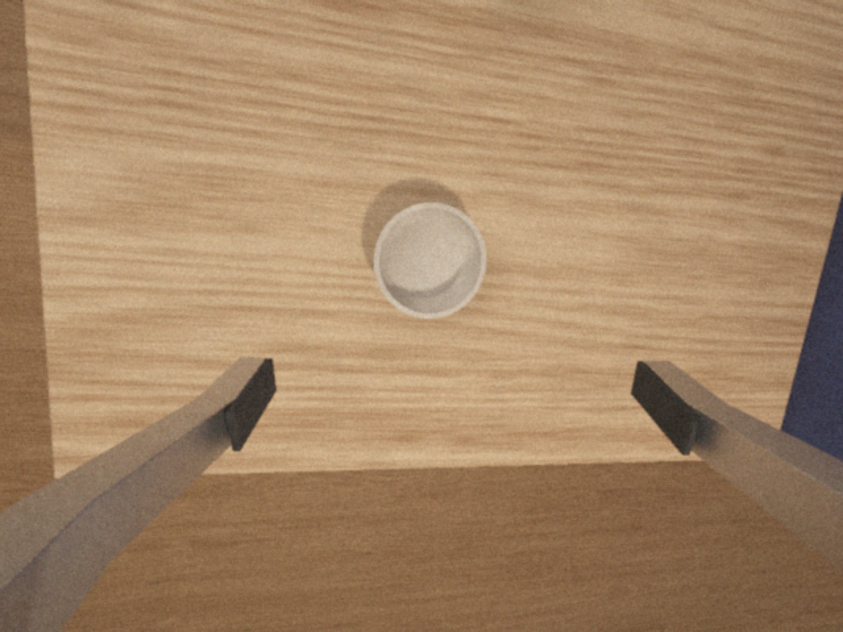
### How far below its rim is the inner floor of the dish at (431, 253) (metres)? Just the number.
0.023

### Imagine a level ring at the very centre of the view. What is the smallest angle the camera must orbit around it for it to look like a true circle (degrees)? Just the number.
17

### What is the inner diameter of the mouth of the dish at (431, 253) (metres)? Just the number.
0.086

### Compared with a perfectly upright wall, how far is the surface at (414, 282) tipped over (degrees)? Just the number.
90

